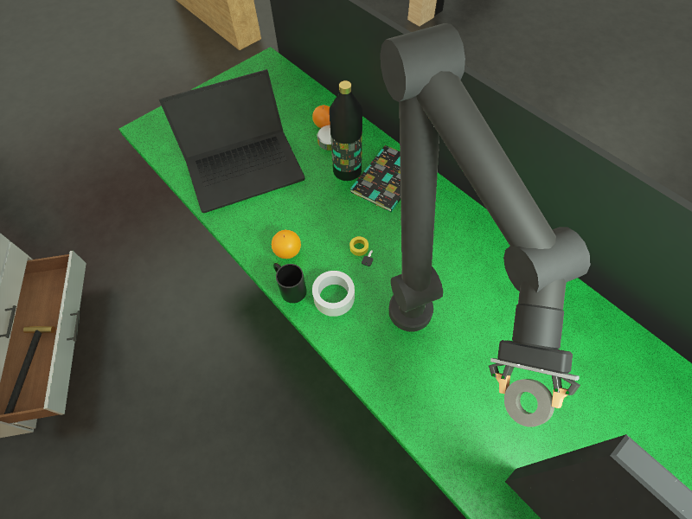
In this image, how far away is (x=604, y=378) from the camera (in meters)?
1.04

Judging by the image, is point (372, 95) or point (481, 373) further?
point (372, 95)

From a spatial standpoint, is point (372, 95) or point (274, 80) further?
point (274, 80)

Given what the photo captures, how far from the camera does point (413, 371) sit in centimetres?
105.4

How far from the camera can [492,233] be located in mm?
1245

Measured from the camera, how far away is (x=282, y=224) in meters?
1.27

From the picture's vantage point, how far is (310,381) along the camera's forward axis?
5.818 feet

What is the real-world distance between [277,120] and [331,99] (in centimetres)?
23.2

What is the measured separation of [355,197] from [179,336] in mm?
1052

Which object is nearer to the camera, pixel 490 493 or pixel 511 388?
pixel 511 388

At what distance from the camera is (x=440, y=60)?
0.60 m

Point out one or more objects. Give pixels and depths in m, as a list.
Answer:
- mug (291, 278): 1.169 m
- laptop (232, 140): 1.400 m

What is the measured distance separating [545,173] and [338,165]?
55.5 centimetres

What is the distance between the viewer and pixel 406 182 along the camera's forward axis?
764 millimetres

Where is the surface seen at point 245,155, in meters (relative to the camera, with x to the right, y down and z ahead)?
(-0.315, -0.326, 1.394)

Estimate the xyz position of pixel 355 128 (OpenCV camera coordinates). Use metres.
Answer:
(0.026, -0.346, 1.179)

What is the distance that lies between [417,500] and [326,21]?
63.98 inches

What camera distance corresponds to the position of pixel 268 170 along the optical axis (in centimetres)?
136.0
